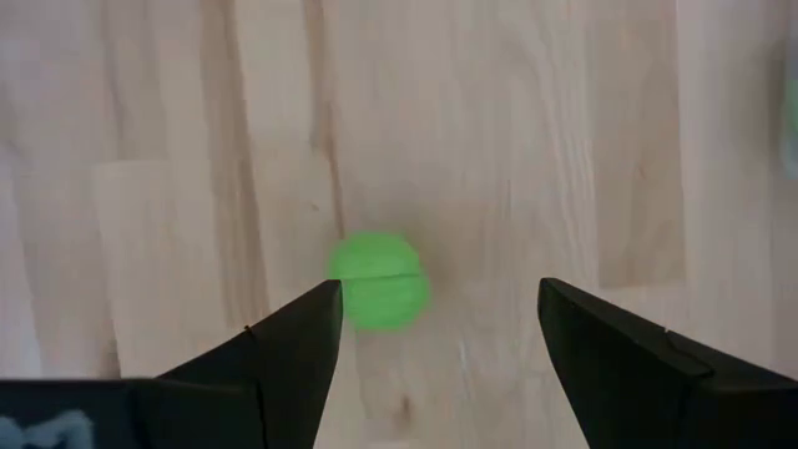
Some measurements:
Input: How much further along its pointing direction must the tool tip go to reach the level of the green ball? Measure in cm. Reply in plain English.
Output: Estimated 7.5 cm.
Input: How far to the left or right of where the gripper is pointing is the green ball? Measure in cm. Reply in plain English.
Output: It's 2.2 cm to the left.
